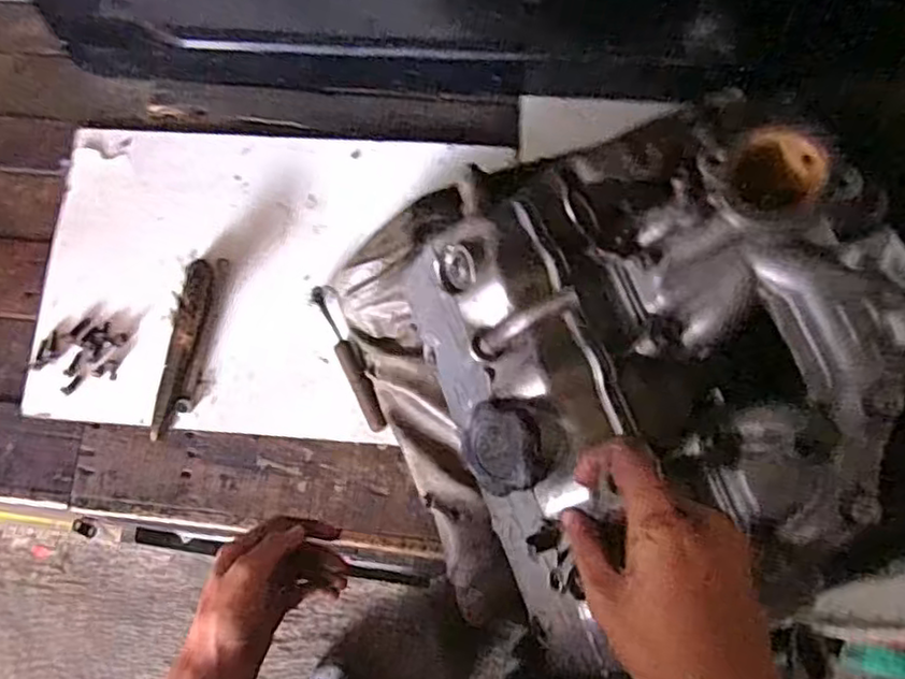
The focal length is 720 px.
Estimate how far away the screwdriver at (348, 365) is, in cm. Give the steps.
Edge pixels: (318, 285), (383, 431)
Actual size parallel to the image plane ≈ 17.4 cm
Size in the image = √((383 - 318)² + (431 - 285)²) = 160 px
Depth = focal length × actual size / size in the image = 720 × 17.4 / 160 = 78.3 cm
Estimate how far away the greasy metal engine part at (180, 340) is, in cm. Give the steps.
Edge pixels: (204, 257), (163, 438)
Actual size parallel to the image plane ≈ 20.5 cm
Size in the image = √((204 - 163)² + (438 - 257)²) = 186 px
Depth = focal length × actual size / size in the image = 720 × 20.5 / 186 = 79.4 cm
